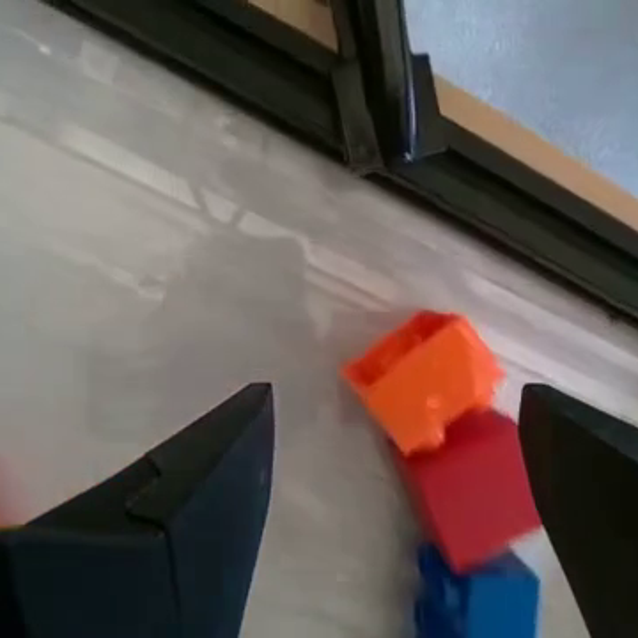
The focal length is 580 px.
Compute the distance along the gripper's forward axis from the finger tips to the small orange block at pixel <426, 374>. In millimeters, please. Answer in JSON.
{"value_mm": 28}
Which vertical way does the arm shift, in its camera's picture, to aim straight at the red block at pixel <468, 484>? Answer in JSON.
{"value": "down"}
teleop check: sideways distance from claw to the red block at pixel <468, 484> in millimeters? Answer in JSON. Use signs: + is right.
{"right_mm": 23}
vertical gripper-frame offset to the small blue block at pixel <475, 605> in millimeters? Answer in JSON. Count down as positive.
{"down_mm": 62}
Is the gripper going to be short of the red block at pixel <468, 484> even after moving 40 mm in the direction it points? Answer in JSON.
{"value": false}
The small blue block at pixel <475, 605> sideways from the fingers: how far in millimeters? Answer in JSON. Count right as positive.
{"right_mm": 25}
How much more forward travel do the fingers need to be level with the small blue block at pixel <475, 605> in millimeters? Answer in JSON.
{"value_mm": 13}
